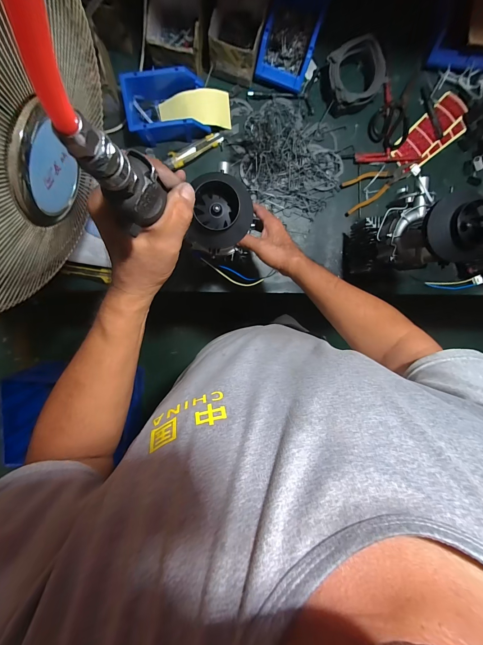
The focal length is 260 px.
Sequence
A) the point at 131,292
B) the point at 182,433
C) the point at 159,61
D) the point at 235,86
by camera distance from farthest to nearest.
the point at 235,86 > the point at 159,61 > the point at 131,292 > the point at 182,433

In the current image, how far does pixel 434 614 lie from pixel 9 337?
5.891ft

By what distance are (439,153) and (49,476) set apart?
3.387 feet

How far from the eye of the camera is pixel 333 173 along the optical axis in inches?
27.10

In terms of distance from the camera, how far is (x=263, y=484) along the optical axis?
0.166 meters

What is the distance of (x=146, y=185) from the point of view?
0.185m

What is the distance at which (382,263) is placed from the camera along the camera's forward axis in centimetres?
54.3

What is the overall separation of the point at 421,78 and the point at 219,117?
21.05 inches

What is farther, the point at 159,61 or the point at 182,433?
the point at 159,61

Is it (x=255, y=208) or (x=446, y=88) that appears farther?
(x=446, y=88)

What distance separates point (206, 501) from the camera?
6.42 inches

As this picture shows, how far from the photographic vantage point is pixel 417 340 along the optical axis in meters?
0.352

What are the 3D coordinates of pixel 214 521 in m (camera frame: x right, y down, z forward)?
(-0.016, 0.116, 0.153)

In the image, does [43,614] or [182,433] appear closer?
[43,614]

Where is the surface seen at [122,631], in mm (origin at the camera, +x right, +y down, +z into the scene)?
(-58, 149, 128)

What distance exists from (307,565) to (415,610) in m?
0.046

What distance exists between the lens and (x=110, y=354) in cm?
27.9

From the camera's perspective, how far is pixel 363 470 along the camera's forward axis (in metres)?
0.158

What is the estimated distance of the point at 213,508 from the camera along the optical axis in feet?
0.522

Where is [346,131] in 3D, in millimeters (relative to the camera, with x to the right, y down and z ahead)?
(273, -496, 688)

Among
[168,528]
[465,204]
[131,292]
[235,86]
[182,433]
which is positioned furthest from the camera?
[235,86]

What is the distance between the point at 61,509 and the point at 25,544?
0.028 metres

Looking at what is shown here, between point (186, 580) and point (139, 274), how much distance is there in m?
0.225
